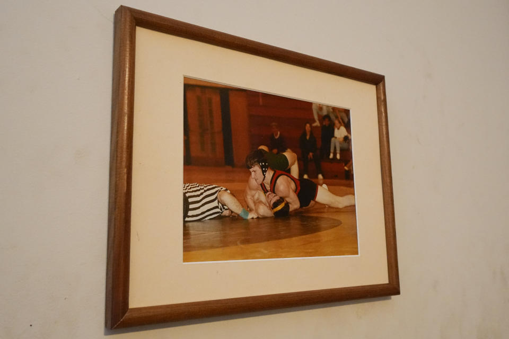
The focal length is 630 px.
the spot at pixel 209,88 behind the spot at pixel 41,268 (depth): 0.10 m
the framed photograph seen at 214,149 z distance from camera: 0.70 m
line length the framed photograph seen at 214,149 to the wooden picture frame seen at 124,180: 0.11 m
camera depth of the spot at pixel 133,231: 0.65 m
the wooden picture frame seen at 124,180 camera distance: 0.64 m
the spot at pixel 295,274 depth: 0.74 m
